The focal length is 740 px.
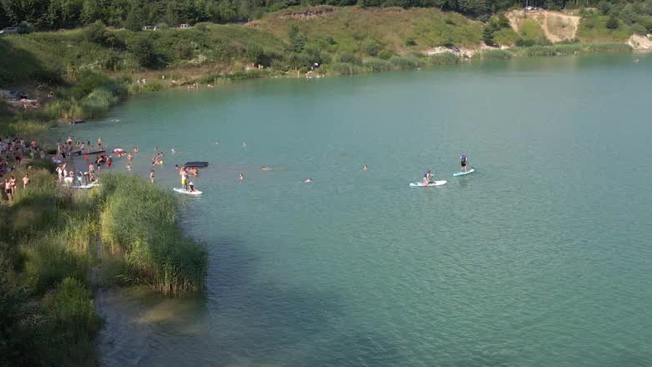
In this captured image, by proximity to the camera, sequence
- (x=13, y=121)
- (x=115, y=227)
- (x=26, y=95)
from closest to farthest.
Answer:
(x=115, y=227)
(x=13, y=121)
(x=26, y=95)

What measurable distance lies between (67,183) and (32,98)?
38.8 m

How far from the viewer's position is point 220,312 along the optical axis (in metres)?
25.5

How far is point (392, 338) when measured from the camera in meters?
23.9

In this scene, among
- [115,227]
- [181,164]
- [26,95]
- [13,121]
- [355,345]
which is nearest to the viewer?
[355,345]

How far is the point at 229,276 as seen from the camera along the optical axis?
29327 mm

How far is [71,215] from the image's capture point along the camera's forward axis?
31.9 metres

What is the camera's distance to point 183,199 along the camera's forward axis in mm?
40717

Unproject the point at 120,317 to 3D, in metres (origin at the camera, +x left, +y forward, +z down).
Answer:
(6.87, 24.42, 4.47)

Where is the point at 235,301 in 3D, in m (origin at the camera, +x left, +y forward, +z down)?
(3.28, 26.60, 4.29)

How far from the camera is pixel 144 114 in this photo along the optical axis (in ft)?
243

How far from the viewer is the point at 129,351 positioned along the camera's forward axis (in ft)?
72.7

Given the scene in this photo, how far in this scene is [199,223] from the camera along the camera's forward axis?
36336 millimetres

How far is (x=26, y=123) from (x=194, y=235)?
3460 cm

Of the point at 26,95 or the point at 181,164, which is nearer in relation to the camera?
the point at 181,164

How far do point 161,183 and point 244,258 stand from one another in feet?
46.9

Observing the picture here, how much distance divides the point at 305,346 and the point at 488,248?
12725 mm

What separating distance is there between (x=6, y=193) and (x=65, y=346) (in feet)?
57.5

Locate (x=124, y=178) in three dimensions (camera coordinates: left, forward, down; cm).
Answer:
(1050, 3811, -28)

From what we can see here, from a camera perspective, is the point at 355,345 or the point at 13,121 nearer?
the point at 355,345

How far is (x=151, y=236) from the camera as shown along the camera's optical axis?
1113 inches

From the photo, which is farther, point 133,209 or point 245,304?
point 133,209

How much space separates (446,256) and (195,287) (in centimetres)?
1120
